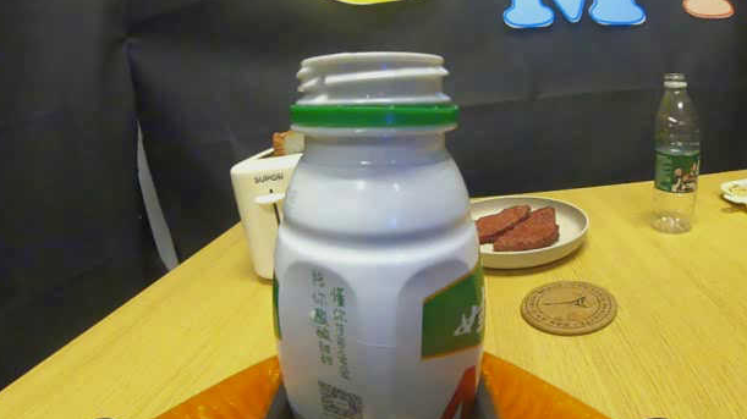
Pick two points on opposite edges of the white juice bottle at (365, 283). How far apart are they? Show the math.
Actual size ~ 4.9 cm
Edges: (274, 292), (483, 273)
Apparent size = sqrt((483 - 274)**2 + (292 - 273)**2) = 210 px
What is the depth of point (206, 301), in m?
0.398
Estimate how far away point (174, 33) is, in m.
0.700
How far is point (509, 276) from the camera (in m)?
0.390
